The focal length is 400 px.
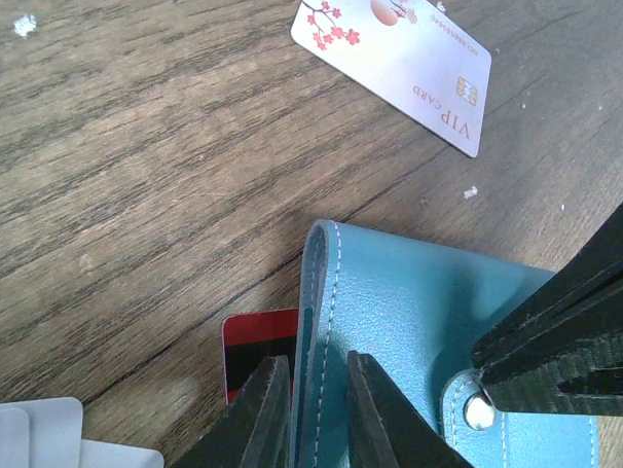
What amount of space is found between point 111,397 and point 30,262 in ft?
0.110

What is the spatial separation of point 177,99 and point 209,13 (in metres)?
0.029

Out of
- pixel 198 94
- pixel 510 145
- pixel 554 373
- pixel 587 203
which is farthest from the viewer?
pixel 587 203

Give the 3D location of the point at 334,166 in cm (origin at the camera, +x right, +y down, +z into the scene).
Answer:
(0.7, -2.1, 12.5)

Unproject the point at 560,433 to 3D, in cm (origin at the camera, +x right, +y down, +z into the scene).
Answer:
(7.4, 5.9, 11.7)

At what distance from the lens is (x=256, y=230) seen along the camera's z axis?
0.358ft

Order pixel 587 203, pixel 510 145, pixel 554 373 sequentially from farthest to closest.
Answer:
1. pixel 587 203
2. pixel 510 145
3. pixel 554 373

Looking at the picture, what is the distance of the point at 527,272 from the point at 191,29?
126mm

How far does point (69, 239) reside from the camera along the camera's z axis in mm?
88

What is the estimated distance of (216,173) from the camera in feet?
0.350

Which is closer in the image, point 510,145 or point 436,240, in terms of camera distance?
point 436,240

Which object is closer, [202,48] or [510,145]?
[202,48]

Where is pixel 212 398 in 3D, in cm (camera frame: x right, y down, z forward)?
(-2.4, 4.0, 9.7)

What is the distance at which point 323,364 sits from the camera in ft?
0.310

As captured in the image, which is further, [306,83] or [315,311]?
[306,83]

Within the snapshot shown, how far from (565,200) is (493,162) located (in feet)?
0.166

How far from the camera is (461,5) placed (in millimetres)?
171

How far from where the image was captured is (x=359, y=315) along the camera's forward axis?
0.100 m

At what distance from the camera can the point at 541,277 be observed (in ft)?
0.432

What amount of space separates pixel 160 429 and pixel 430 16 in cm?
16.8

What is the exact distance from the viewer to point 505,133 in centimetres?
17.0

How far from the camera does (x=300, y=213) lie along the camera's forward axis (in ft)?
0.383

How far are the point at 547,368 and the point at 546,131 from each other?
13.9 centimetres
